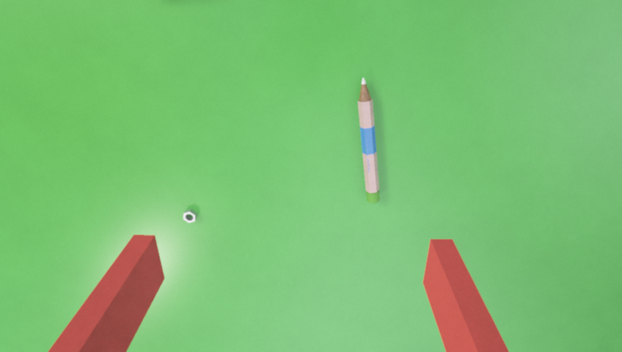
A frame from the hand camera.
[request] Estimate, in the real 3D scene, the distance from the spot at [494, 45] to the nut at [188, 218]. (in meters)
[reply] 0.265 m
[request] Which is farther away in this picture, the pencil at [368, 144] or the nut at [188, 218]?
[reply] the nut
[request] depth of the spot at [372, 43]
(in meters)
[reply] 0.256 m
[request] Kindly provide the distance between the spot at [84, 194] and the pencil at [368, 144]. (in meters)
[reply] 0.235 m
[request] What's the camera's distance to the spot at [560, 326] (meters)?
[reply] 0.366 m
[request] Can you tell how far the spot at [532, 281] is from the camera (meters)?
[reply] 0.343 m
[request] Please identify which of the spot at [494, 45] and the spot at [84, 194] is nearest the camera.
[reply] the spot at [494, 45]
